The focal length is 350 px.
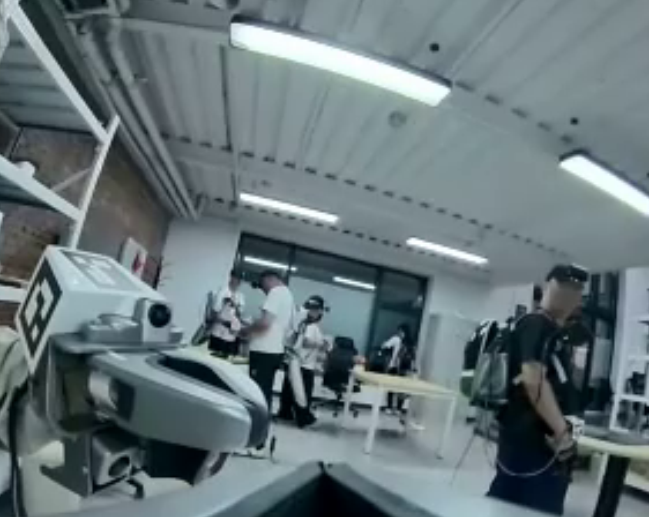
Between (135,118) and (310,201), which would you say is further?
(310,201)

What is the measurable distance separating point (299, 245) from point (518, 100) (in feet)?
11.045

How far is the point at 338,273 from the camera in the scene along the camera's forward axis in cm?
488.3

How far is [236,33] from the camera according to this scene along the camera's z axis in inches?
66.53

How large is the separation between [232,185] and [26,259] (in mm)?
2906

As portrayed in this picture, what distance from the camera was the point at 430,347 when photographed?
15.634 ft

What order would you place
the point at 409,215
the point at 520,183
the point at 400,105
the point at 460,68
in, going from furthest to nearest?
the point at 409,215
the point at 520,183
the point at 400,105
the point at 460,68

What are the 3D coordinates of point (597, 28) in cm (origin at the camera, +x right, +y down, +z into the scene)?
(150.9, -132.6, 147.6)

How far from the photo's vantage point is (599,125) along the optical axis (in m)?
2.172

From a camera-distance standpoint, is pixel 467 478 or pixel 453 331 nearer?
pixel 467 478

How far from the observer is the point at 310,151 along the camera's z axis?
3.603m

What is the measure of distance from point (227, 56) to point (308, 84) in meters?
0.652

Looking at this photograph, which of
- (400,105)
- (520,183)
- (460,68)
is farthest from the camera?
(520,183)

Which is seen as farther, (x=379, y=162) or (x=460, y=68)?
(x=379, y=162)

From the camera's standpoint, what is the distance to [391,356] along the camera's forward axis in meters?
4.649

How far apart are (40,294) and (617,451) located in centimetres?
250.9

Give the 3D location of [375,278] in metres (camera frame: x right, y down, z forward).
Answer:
(0.727, 0.277, 4.912)

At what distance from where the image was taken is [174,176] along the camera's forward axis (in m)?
3.802

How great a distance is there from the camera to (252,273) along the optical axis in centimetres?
480.7

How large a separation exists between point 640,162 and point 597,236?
5.721 ft

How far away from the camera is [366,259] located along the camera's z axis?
4931mm

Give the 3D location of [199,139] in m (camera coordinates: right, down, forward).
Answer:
(-1.388, -1.346, 3.703)

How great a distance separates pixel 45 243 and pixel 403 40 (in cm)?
289.0
